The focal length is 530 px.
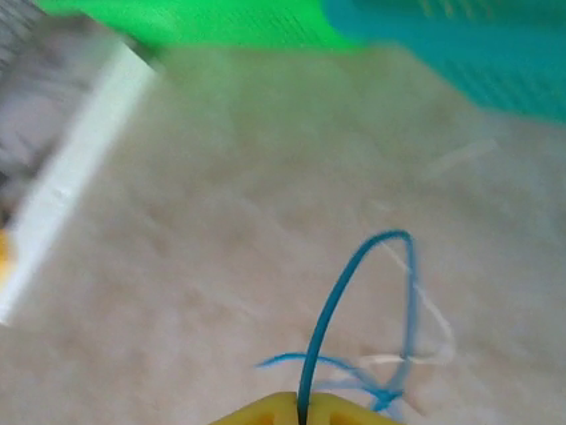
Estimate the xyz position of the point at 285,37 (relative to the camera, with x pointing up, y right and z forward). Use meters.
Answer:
(0.121, 0.002, 0.365)

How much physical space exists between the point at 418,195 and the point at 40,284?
328 mm

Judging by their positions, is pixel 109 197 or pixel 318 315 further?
pixel 109 197

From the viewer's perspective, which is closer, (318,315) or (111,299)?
(318,315)

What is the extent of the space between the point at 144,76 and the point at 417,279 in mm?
333

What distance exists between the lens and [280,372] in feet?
0.94

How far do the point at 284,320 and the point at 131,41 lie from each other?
30.9cm

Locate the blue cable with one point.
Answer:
[333,300]

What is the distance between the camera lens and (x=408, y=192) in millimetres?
291

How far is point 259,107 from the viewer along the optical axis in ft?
1.28

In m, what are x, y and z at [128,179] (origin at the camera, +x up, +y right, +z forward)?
(0.028, -0.129, 0.441)

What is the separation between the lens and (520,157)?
26.4 cm

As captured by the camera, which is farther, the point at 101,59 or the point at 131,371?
the point at 101,59

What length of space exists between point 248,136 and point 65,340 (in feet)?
0.68

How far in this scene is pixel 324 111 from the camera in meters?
0.35

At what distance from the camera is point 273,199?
1.127ft

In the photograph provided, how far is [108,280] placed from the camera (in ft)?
1.31

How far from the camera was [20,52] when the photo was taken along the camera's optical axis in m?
0.64
